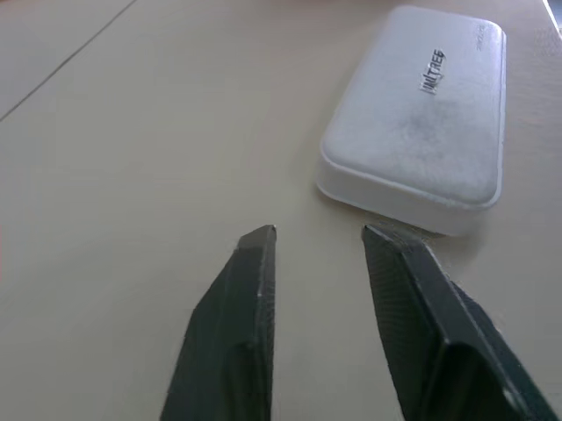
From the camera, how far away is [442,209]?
0.157 metres

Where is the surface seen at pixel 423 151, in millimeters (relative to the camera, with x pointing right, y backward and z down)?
(68, -164, -29)

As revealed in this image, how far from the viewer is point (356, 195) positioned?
171 millimetres

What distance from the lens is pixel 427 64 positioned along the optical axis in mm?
204

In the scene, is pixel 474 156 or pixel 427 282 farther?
pixel 474 156

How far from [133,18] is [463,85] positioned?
290 millimetres

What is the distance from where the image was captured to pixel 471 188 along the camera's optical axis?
0.153 meters

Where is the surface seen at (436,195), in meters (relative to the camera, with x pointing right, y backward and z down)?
(0.070, -0.154, -0.007)

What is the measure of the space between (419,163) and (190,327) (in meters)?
0.132

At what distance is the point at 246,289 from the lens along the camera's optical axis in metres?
0.066

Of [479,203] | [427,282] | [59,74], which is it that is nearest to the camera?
[427,282]

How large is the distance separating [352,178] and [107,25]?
11.23 inches

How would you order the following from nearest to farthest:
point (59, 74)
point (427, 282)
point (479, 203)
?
point (427, 282), point (479, 203), point (59, 74)

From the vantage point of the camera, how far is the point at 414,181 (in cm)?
15.6

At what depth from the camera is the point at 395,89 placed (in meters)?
0.190

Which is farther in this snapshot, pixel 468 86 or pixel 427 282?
pixel 468 86

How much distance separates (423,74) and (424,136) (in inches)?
2.11

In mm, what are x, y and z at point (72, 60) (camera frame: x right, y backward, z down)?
(-169, -277, -123)

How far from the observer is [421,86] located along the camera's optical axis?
0.629ft

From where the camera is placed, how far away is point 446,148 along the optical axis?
165mm

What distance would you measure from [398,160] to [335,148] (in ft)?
0.098

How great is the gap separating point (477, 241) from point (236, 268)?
0.478 ft
